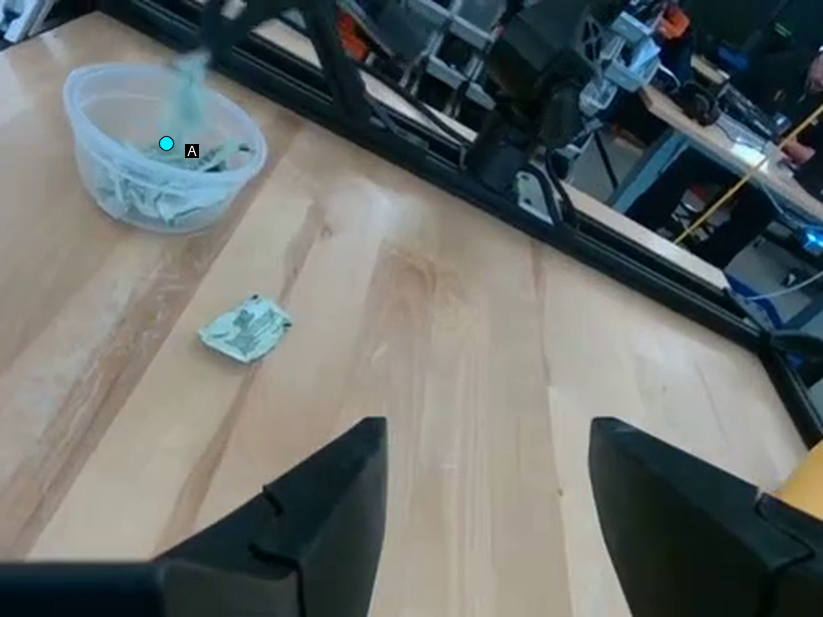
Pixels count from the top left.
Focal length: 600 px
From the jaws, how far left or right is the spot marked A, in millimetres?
It's 172 mm left.
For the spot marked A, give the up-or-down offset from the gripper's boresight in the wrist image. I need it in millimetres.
Estimate: 38 mm up.
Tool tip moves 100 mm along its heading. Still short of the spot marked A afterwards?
Yep.
